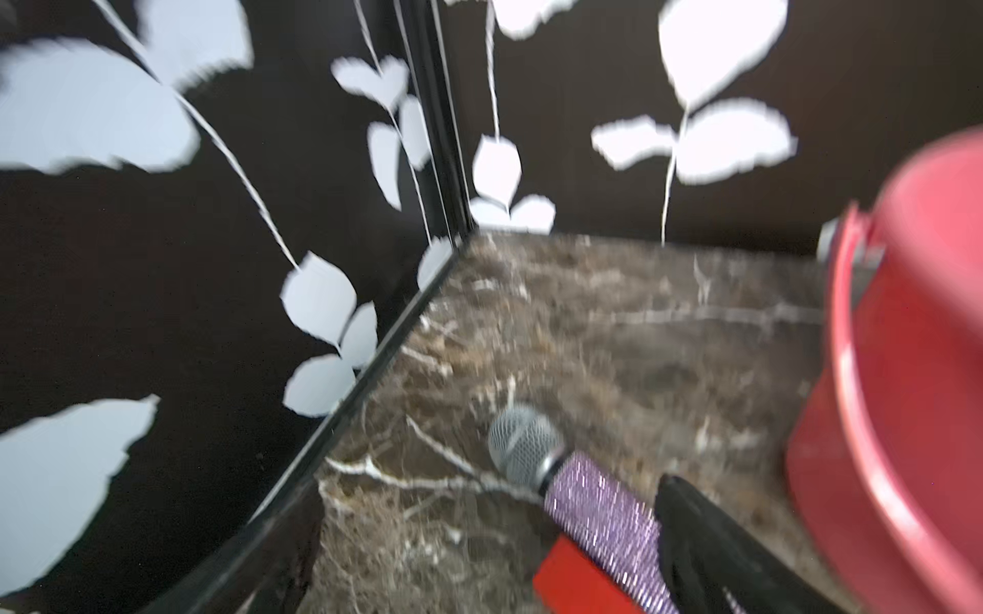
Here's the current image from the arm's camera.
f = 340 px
> How far must I translate sideways so my jaws align with the bucket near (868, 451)? A rough figure will do. Write numbers in words.
right fifteen centimetres
> What is the depth gap between the gripper fingertips and the bucket, along the approach direction only? A rough figure will do. Write numbers in words.
three centimetres
